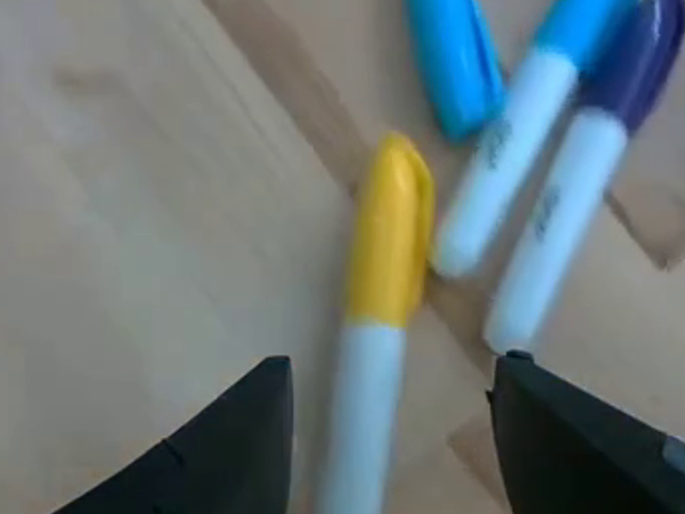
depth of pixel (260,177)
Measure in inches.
5.4
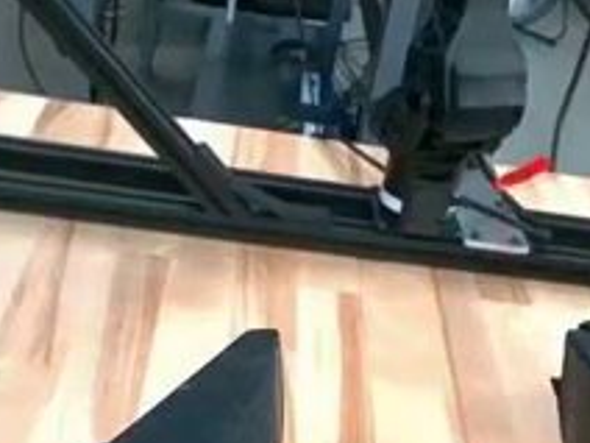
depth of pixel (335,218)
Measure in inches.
26.6
